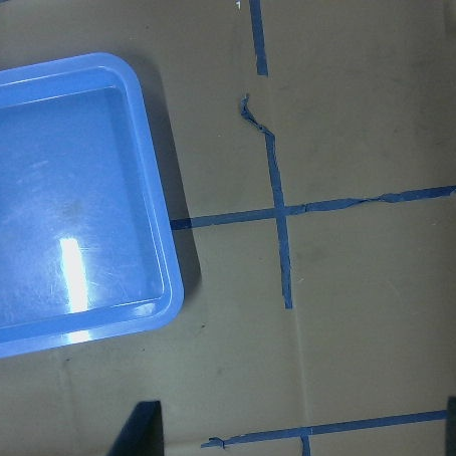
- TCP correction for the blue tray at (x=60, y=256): Left 22.4 centimetres, then up 1.3 centimetres.
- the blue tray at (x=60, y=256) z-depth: 47.3 centimetres.
